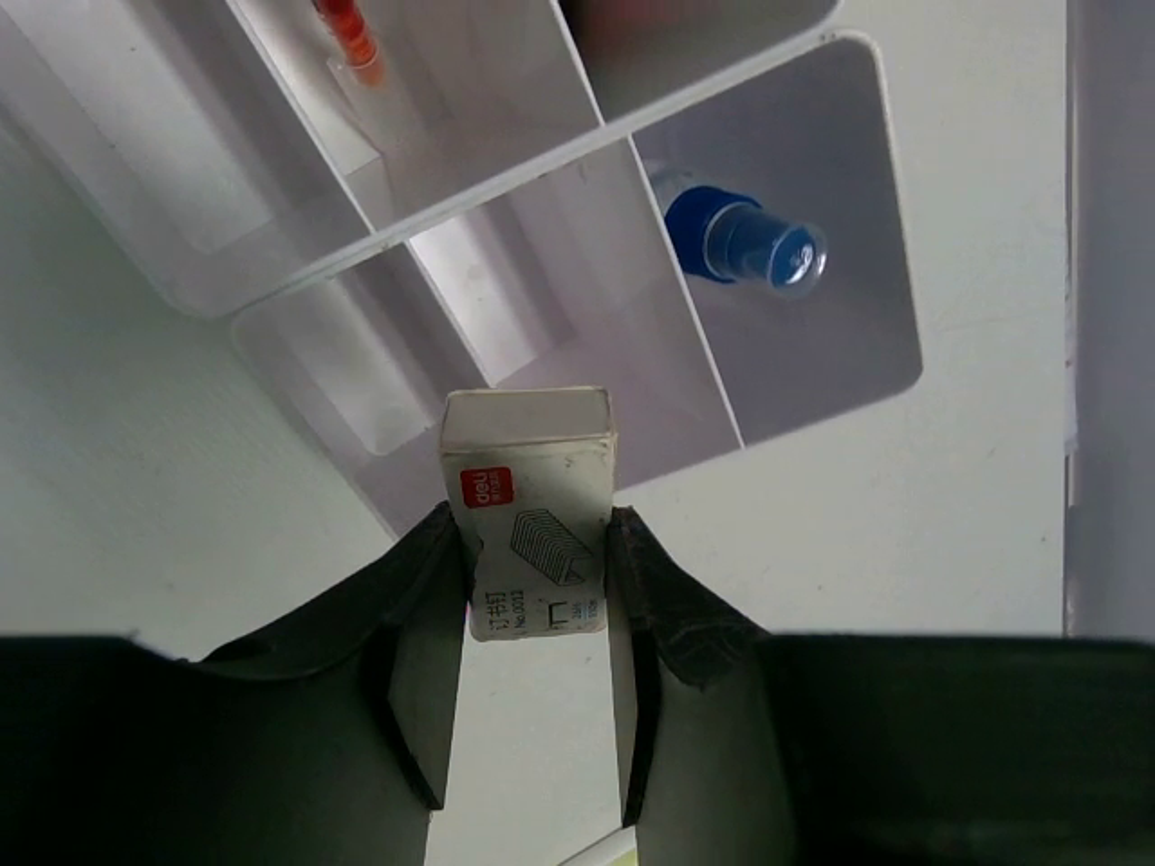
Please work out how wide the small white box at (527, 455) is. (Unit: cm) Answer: 3 centimeters or so.
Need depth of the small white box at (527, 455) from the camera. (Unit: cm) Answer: Looks like 12 centimeters.
